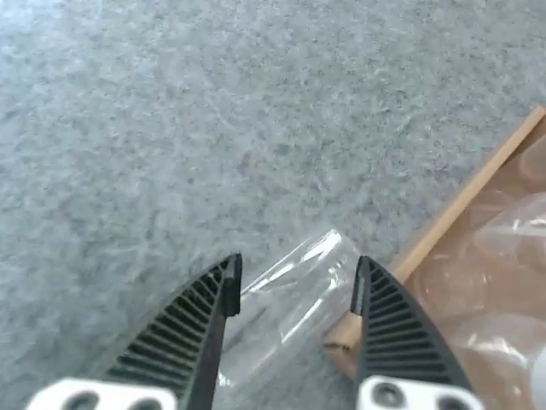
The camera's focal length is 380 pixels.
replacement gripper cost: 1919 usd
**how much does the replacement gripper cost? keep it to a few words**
1919 usd

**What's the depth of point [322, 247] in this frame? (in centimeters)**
About 21.6 cm.

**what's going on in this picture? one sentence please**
a gripper with two ribbed fingers is over a clear, shiny plastic item on a speckled grey surface, next to a brown box with more clear plastic things in it.

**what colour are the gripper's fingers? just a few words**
black

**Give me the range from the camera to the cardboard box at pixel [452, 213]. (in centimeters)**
About 20.5 cm.

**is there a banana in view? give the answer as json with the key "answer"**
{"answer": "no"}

